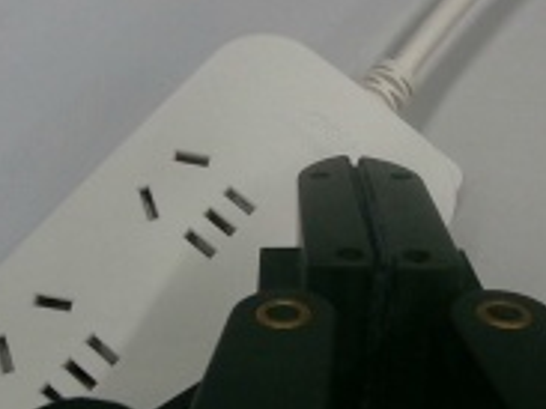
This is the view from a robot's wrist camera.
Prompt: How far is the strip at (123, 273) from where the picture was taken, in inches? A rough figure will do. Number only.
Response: 5

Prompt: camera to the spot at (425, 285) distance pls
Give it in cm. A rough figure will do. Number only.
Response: 8

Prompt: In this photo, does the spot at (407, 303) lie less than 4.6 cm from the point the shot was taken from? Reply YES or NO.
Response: NO

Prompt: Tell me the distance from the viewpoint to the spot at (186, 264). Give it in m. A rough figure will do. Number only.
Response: 0.14

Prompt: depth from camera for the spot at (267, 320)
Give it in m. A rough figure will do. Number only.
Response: 0.08

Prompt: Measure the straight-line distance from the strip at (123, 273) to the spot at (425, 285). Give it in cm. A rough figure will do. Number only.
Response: 8

